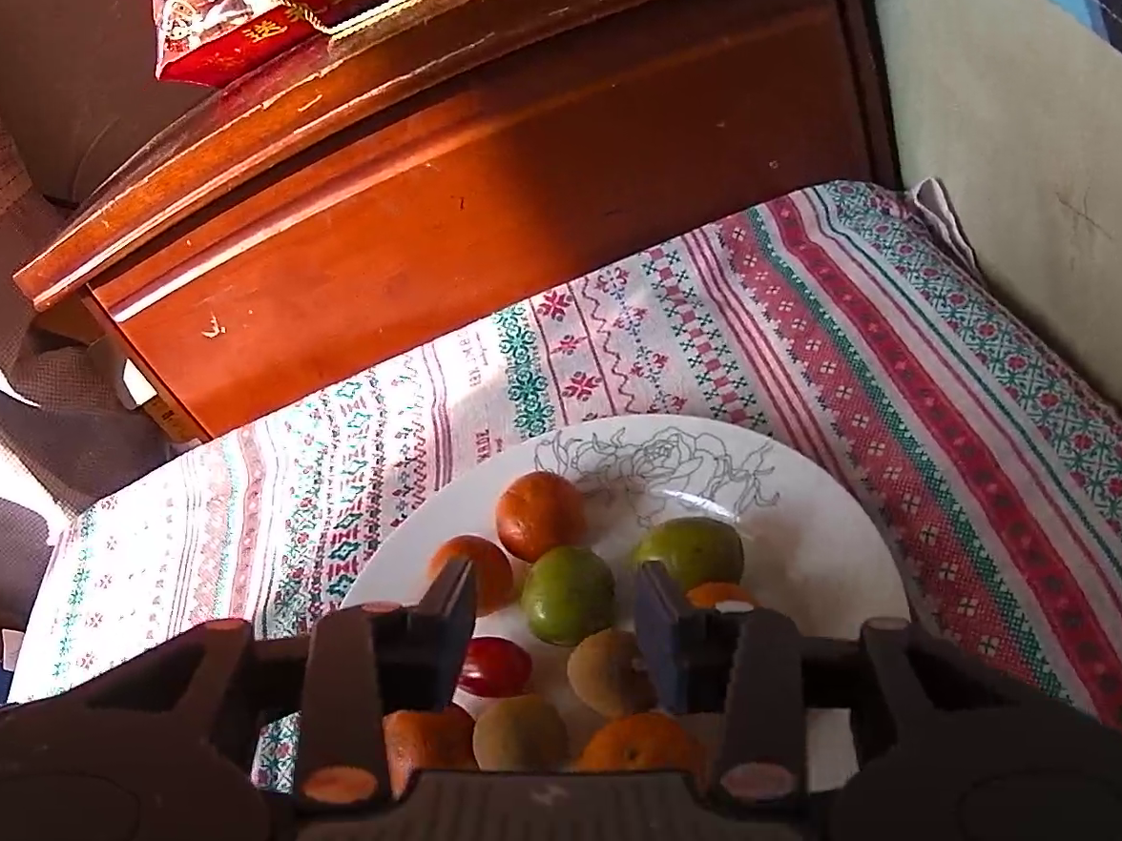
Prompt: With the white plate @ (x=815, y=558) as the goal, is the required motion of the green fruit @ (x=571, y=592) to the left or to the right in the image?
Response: right

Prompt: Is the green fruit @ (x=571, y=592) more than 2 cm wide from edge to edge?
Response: yes

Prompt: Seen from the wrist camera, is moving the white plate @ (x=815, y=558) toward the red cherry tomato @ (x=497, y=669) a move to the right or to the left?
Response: left

